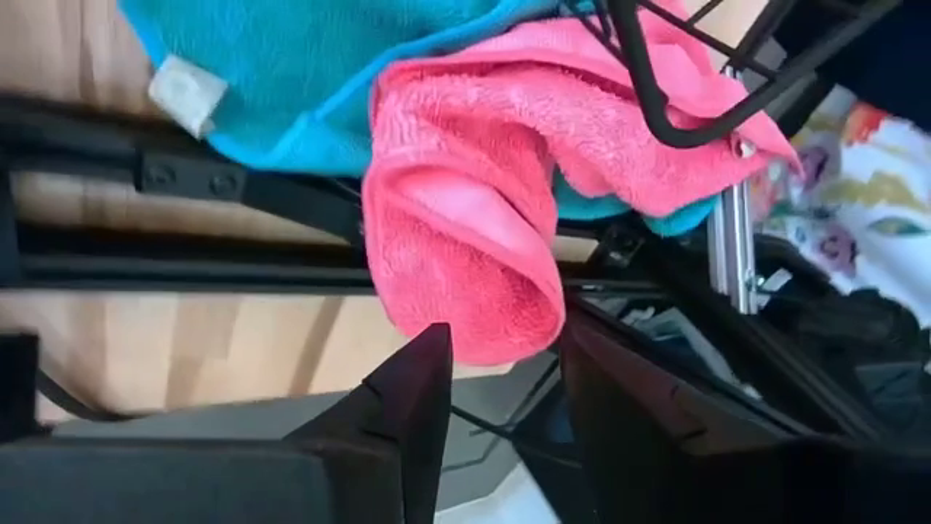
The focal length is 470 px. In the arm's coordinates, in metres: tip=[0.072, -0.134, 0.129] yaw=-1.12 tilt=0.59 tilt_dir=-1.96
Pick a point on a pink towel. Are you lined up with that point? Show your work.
Pink towel: pixel (466, 233)
Going straight down, the gripper lands at: (406, 179)
Error right in the picture ≈ 0.013 m
Error up in the picture ≈ -0.013 m
Picture right, in the arm's axes = (cos(yaw), sin(yaw)) = (cos(-1.12), sin(-1.12)) = (0.436, -0.900)
Picture up, in the arm's axes = (-sin(yaw), cos(yaw)) = (0.900, 0.436)
Move = error right · picture right + error up · picture up = 0.013 · (0.436, -0.900) + (-0.013) · (0.900, 0.436) = (-0.006, -0.017) m
Goal = tip + move = (0.072, -0.134) + (-0.006, -0.017) = (0.066, -0.151) m
Distance to move = √((-0.006)² + (-0.017)²) = 0.018 m
Lined up (within 0.02 m)? 0.018 < 0.02, so yes
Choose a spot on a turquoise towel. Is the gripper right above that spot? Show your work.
Turquoise towel: pixel (291, 73)
Going straight down, the gripper lands at: (406, 179)
Error right in the picture ≈ -0.024 m
Error up in the picture ≈ 0.015 m
Picture right, in the arm's axes = (cos(yaw), sin(yaw)) = (cos(-1.12), sin(-1.12)) = (0.436, -0.900)
Picture up, in the arm's axes = (-sin(yaw), cos(yaw)) = (0.900, 0.436)
Move = error right · picture right + error up · picture up = -0.024 · (0.436, -0.900) + 0.015 · (0.900, 0.436) = (0.003, 0.028) m
Goal = tip + move = (0.072, -0.134) + (0.003, 0.028) = (0.075, -0.106) m
Distance to move = √(0.003² + 0.028²) = 0.028 m
Lined up (within 0.02 m)? 0.028 ≥ 0.02, so no
